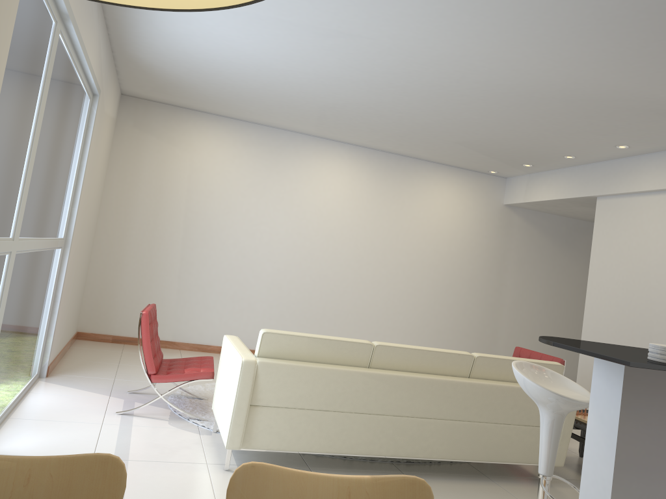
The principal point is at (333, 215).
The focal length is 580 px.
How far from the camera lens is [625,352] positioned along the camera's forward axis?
253cm

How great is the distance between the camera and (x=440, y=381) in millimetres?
3986

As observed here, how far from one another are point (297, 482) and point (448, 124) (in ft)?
18.5

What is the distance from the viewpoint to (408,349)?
3974 mm

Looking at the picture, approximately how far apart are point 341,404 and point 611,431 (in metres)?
1.71

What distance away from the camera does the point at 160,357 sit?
4.90 metres

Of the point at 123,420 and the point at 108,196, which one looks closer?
the point at 123,420

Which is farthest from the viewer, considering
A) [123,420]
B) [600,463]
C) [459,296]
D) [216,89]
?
[459,296]

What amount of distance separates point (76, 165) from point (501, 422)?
4.21 metres

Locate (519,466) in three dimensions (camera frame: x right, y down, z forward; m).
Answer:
(1.54, 2.06, 4.73)

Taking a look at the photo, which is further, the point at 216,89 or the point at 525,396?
the point at 216,89

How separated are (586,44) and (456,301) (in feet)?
17.8

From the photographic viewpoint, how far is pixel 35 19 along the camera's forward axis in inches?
118

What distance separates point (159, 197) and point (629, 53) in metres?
5.70

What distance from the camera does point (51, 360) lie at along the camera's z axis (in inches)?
212

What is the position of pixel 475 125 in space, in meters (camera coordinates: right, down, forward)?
(1.60, -1.02, 6.50)

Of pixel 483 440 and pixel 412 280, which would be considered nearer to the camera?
pixel 483 440

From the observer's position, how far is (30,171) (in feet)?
11.4

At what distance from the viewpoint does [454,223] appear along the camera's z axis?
8.88 metres

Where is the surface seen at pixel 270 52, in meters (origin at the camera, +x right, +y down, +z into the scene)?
(-0.56, -1.46, 5.17)

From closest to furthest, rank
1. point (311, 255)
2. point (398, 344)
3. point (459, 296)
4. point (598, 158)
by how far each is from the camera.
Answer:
point (398, 344)
point (598, 158)
point (311, 255)
point (459, 296)

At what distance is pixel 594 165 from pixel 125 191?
6.05 metres

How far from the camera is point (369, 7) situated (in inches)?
157
